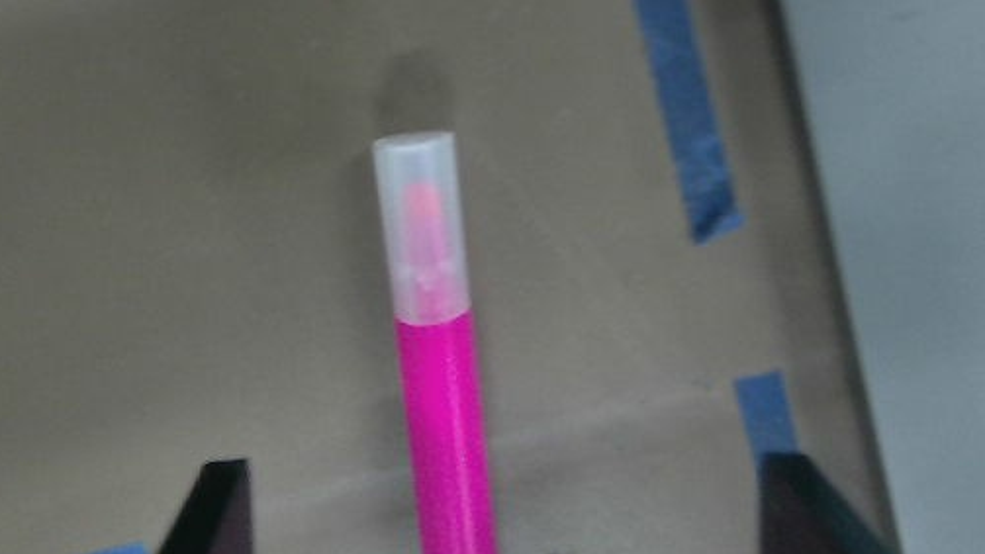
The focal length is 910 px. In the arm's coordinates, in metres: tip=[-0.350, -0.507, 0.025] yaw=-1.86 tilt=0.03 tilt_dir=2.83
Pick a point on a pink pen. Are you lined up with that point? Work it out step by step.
Pink pen: at (445, 425)
Where the gripper would land: (491, 413)
Gap right in the image ≈ -0.009 m
Gap up in the image ≈ 0.000 m
Image right, in the arm's axes = (cos(yaw), sin(yaw)) = (cos(-1.86), sin(-1.86)) = (-0.285, -0.958)
Image up, in the arm's axes = (-sin(yaw), cos(yaw)) = (0.958, -0.285)
Move = gap right × image right + gap up × image up = -0.009 × (-0.285, -0.958) + 0.000 × (0.958, -0.285) = (0.003, 0.009) m
Goal = tip + move = (-0.350, -0.507) + (0.003, 0.009) = (-0.347, -0.498) m
Length of the move = √(0.003² + 0.009²) = 0.009 m
Lined up (within 0.02 m)? 0.009 < 0.02, so yes
